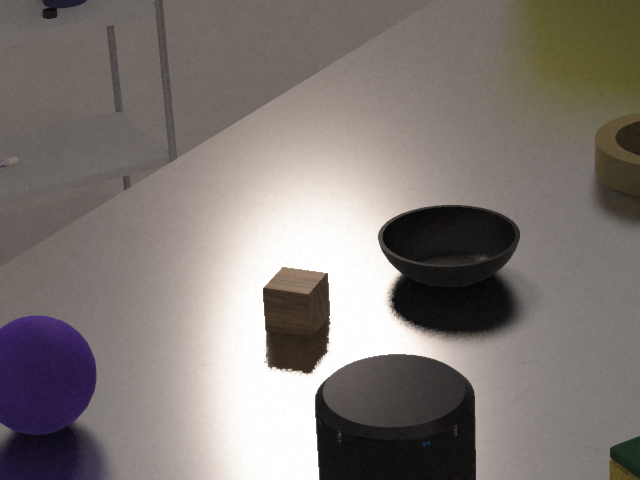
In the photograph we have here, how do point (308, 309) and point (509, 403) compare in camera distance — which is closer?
point (509, 403)

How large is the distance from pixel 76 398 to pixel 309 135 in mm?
453

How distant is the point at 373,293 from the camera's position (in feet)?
3.796

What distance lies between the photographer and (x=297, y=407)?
1.035m

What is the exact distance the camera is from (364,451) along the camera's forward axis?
808mm

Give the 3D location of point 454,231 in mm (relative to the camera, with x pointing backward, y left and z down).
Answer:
(-1204, -90, -6)

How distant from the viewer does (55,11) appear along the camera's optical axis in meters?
2.547

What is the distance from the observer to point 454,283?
1140 millimetres

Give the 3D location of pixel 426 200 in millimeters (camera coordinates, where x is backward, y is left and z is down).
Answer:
(-1280, -75, -28)

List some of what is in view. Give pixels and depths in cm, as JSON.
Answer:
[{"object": "block", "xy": [296, 302], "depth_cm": 109.9}]

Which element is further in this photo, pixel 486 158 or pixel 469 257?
pixel 486 158

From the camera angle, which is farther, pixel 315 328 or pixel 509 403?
pixel 315 328

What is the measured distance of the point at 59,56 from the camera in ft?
12.530

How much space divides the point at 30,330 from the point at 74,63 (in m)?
2.833

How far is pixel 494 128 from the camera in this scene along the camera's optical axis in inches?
54.83

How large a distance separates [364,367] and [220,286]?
336 millimetres

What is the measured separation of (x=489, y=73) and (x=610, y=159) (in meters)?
0.246

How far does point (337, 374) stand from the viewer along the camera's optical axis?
848 mm
